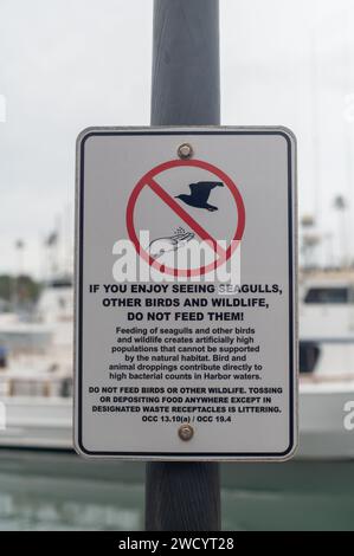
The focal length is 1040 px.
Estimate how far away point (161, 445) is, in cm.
141.9
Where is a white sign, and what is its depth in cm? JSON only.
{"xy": [186, 293], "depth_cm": 141.4}
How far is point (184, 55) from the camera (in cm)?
145.6
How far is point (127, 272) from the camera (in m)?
1.422
